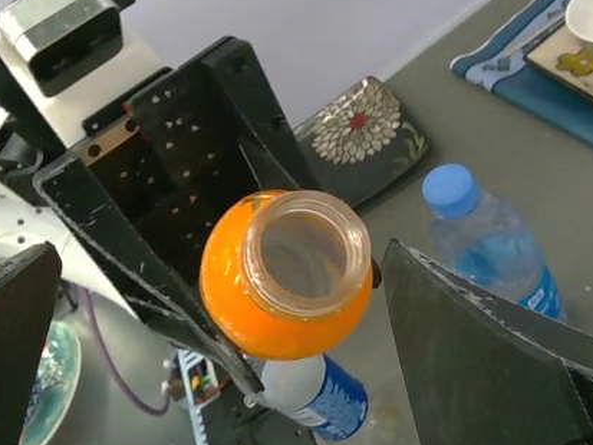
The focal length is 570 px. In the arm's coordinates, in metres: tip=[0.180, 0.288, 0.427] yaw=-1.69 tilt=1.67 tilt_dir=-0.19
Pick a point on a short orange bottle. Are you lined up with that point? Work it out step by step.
Short orange bottle: at (287, 256)
Going straight down, the gripper lands at: (282, 313)
Error right in the image: about 0.005 m
Error up in the image: about 0.018 m
Image right, in the arm's axes = (cos(yaw), sin(yaw)) = (cos(-1.69), sin(-1.69)) = (-0.119, -0.993)
Image up, in the arm's axes = (-sin(yaw), cos(yaw)) = (0.993, -0.119)
Move = error right * image right + error up * image up = 0.005 * (-0.119, -0.993) + 0.018 * (0.993, -0.119) = (0.017, -0.007) m
New position = tip + move = (0.180, 0.288) + (0.017, -0.007) = (0.197, 0.281) m
Length of the move = sqrt(0.017^2 + (-0.007)^2) = 0.018 m
Lined up (within 0.02 m)? 0.018 < 0.02, so yes
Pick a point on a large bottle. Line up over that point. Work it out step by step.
Large bottle: at (483, 239)
Going straight down, the gripper lands at: (282, 313)
Error right in the image: about 0.051 m
Error up in the image: about 0.152 m
Image right, in the arm's axes = (cos(yaw), sin(yaw)) = (cos(-1.69), sin(-1.69)) = (-0.119, -0.993)
Image up, in the arm's axes = (-sin(yaw), cos(yaw)) = (0.993, -0.119)
Move = error right * image right + error up * image up = 0.051 * (-0.119, -0.993) + 0.152 * (0.993, -0.119) = (0.145, -0.069) m
New position = tip + move = (0.180, 0.288) + (0.145, -0.069) = (0.325, 0.219) m
Length of the move = sqrt(0.145^2 + (-0.069)^2) = 0.161 m
Lined up to begin with (within 0.02 m)? 0.161 >= 0.02, so no
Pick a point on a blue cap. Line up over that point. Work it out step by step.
Blue cap: at (451, 188)
Going straight down, the gripper lands at: (282, 313)
Error right in the image: about 0.047 m
Error up in the image: about 0.161 m
Image right, in the arm's axes = (cos(yaw), sin(yaw)) = (cos(-1.69), sin(-1.69)) = (-0.119, -0.993)
Image up, in the arm's axes = (-sin(yaw), cos(yaw)) = (0.993, -0.119)
Move = error right * image right + error up * image up = 0.047 * (-0.119, -0.993) + 0.161 * (0.993, -0.119) = (0.154, -0.066) m
New position = tip + move = (0.180, 0.288) + (0.154, -0.066) = (0.334, 0.222) m
Length of the move = sqrt(0.154^2 + (-0.066)^2) = 0.168 m
Lined up to begin with (within 0.02 m)? 0.168 >= 0.02, so no
